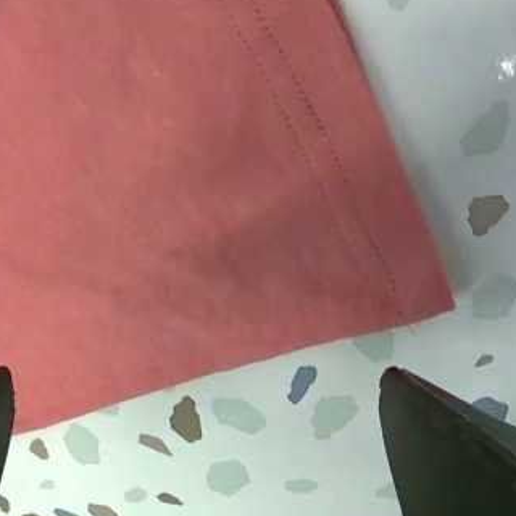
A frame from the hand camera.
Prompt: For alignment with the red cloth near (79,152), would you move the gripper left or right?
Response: left

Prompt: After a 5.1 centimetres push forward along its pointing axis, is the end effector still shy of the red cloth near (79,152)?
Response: Yes

